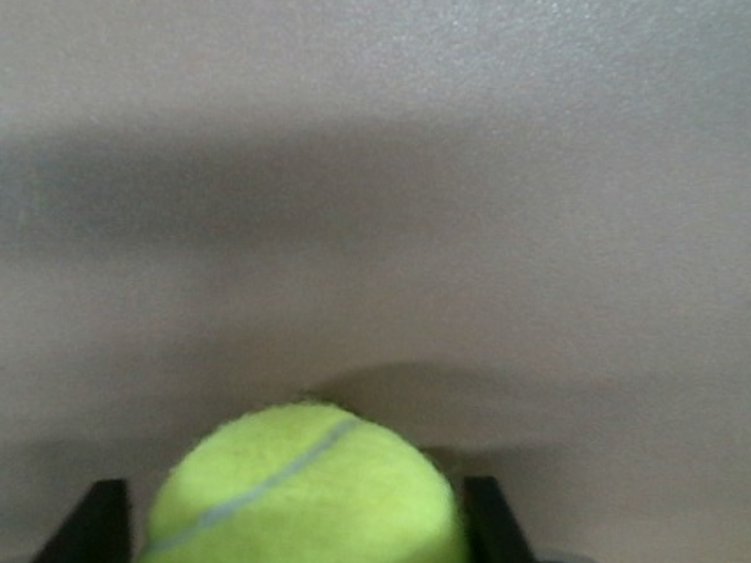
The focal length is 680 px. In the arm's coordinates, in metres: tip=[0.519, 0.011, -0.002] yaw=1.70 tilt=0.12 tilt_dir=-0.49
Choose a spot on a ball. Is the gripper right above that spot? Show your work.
Ball: at (305, 555)
Going straight down, the gripper lands at: (297, 507)
Offset right in the image: about 0.008 m
Offset up in the image: about 0.019 m, ignoring height (the point only appears below the landing spot because of the viewpoint)
Image right, in the arm's axes = (cos(yaw), sin(yaw)) = (cos(1.70), sin(1.70)) = (-0.129, 0.992)
Image up, in the arm's axes = (-sin(yaw), cos(yaw)) = (-0.992, -0.129)
Move = offset right * image right + offset up * image up = 0.008 * (-0.129, 0.992) + 0.019 * (-0.992, -0.129) = (-0.020, 0.005) m
Goal = tip + move = (0.519, 0.011) + (-0.020, 0.005) = (0.499, 0.016) m
Length of the move = sqrt((-0.020)^2 + 0.005^2) = 0.021 m
Lined up (within 0.02 m)? 0.021 >= 0.02, so no
